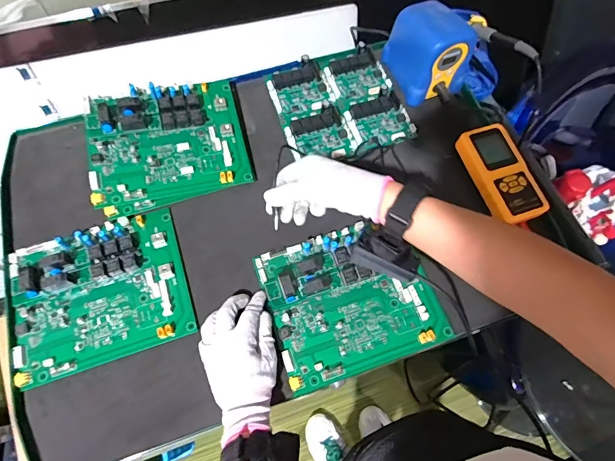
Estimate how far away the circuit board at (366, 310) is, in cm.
48.3
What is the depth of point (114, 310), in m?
0.471
